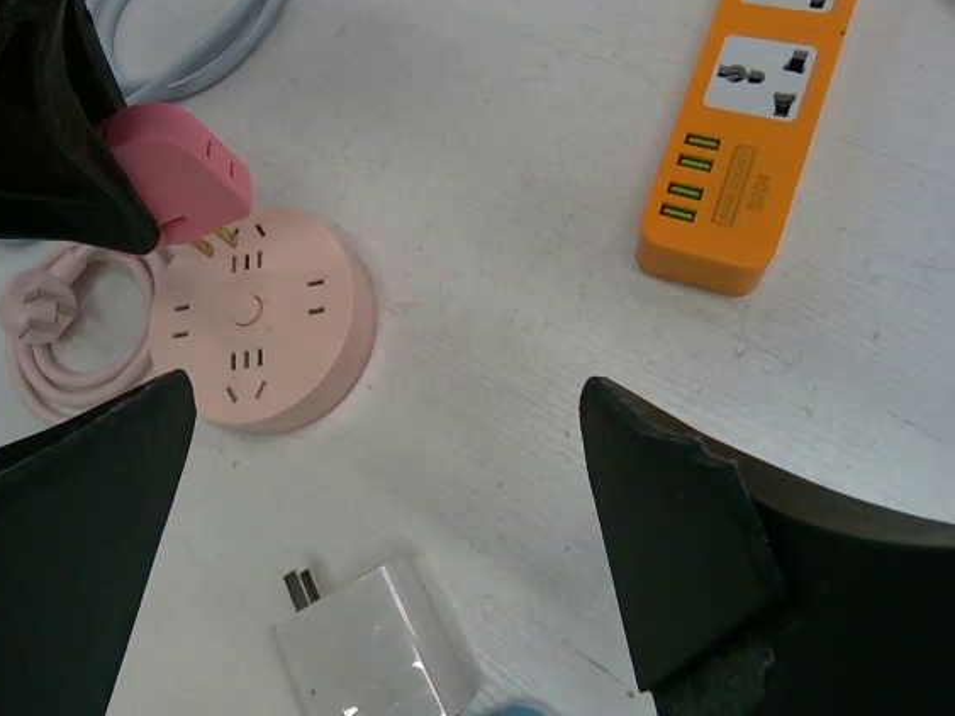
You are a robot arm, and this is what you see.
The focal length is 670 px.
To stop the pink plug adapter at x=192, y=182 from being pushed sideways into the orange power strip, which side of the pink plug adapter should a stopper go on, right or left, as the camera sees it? right
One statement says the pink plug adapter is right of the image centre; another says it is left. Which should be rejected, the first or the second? the first
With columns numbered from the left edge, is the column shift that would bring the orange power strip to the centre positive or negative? negative
